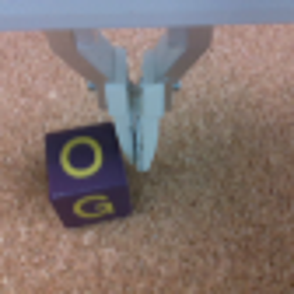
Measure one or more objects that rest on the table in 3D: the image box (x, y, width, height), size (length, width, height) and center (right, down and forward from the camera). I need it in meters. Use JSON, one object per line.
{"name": "purple letter cube", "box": [46, 122, 87, 106], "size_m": [0.037, 0.034, 0.034], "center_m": [-0.028, 0.015, 0.183]}

